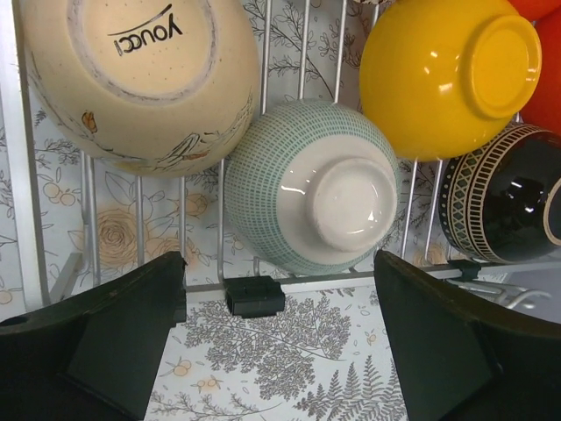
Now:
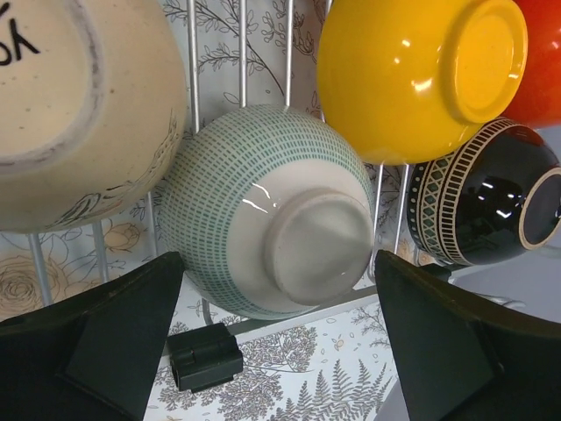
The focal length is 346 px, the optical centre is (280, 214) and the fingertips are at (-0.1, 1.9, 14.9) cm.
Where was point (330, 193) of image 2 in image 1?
[361, 158]
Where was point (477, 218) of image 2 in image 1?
[507, 217]
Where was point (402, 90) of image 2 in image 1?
[428, 90]
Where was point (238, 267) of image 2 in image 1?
[285, 213]
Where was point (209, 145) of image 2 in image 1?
[269, 122]
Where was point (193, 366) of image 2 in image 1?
[245, 296]
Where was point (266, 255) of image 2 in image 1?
[307, 203]
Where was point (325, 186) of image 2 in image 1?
[359, 155]
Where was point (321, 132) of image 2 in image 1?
[358, 118]
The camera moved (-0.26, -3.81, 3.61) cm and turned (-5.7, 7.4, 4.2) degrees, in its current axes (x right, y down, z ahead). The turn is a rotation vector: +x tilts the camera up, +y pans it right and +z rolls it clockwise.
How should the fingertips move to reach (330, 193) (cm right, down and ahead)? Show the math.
Same point in image 1: (361, 158)
Lens distortion: small
With the camera's turn undone = (361, 158) rotated by (5.7, -7.4, -4.2) degrees = (311, 119)
Disparity in y = 119 − 193 = -74 px
Pixels from centre = 119 − 214 = -95 px
Depth = (focal length × move down − pixels from centre × move ahead) ÷ disparity = (346 × (-3.81) − (-95) × 3.61) ÷ (-74) = (-1318.26 − (-342.95)) ÷ (-74) = -975.31 ÷ (-74) = 13.2 cm
Right of the camera = (x − centre x) × depth ÷ focal length = (330 − 280) × 13.2 ÷ 346 = 1.9 cm
Down from the camera = (y − centre y) × depth ÷ focal length = (193 − 214) × 13.2 ÷ 346 = -0.8 cm
Offset = (right, down, depth) − fingertips = (1.9, -0.8, 13.2) − (-0.1, 1.9, 14.9) = (2.0, -2.7, -1.7) cm
Between the fingers? no
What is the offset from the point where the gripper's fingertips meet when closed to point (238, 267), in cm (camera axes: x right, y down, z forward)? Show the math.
Same point in image 1: (285, 213)
Lens distortion: small
With the camera's turn undone = (285, 213) rotated by (5.7, -7.4, -4.2) degrees = (239, 180)
Disparity in y = 180 − 267 = -87 px
Pixels from centre = 180 − 214 = -34 px
Depth = (focal length × move down − pixels from centre × move ahead) ÷ disparity = (346 × (-3.81) − (-34) × 3.61) ÷ (-87) = (-1318.26 − (-122.74)) ÷ (-87) = -1195.52 ÷ (-87) = 13.7 cm
Right of the camera = (x − centre x) × depth ÷ focal length = (238 − 280) × 13.7 ÷ 346 = -1.7 cm
Down from the camera = (y − centre y) × depth ÷ focal length = (267 − 214) × 13.7 ÷ 346 = 2.1 cm
Offset = (right, down, depth) − fingertips = (-1.7, 2.1, 13.7) − (-0.1, 1.9, 14.9) = (-1.6, 0.2, -1.2) cm
Between the fingers? yes
